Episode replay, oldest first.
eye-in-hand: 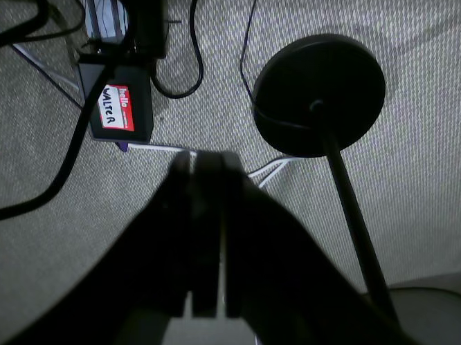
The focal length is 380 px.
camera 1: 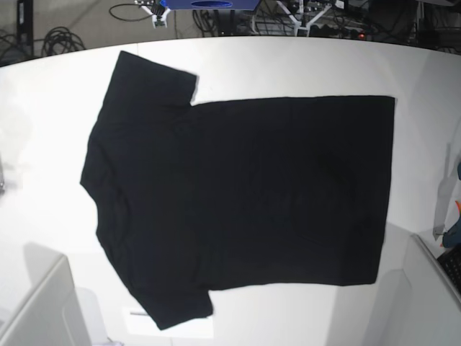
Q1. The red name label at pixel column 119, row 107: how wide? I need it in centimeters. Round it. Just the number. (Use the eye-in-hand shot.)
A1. 5

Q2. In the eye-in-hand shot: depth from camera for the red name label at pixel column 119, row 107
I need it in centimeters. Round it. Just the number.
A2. 57

